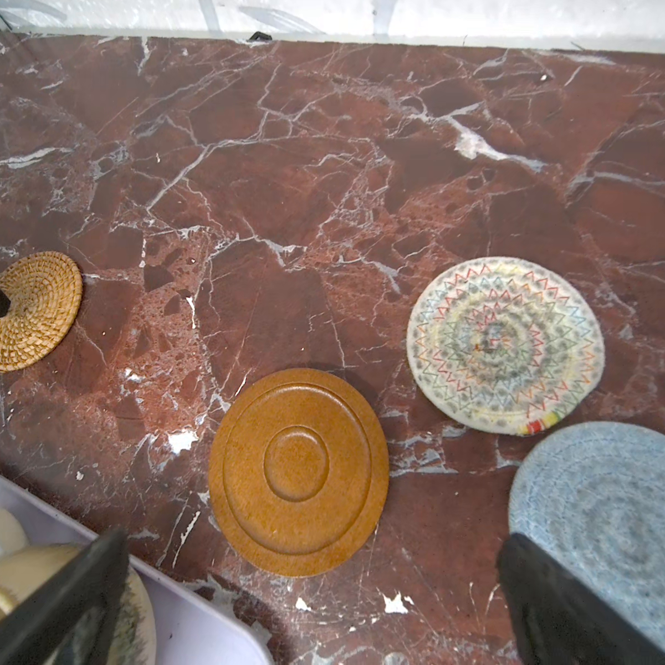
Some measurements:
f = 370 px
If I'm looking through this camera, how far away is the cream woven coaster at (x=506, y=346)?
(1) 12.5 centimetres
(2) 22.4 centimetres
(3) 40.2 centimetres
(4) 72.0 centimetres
(2)
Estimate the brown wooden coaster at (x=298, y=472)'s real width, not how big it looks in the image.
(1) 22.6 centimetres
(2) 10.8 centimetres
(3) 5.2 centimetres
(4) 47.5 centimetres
(2)
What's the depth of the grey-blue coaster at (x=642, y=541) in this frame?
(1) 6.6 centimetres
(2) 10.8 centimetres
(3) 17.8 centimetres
(3)
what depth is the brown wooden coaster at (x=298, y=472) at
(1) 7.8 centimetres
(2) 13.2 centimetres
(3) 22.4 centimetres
(3)
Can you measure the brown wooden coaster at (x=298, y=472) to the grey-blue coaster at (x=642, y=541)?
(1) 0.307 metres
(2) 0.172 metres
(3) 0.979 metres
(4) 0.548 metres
(2)
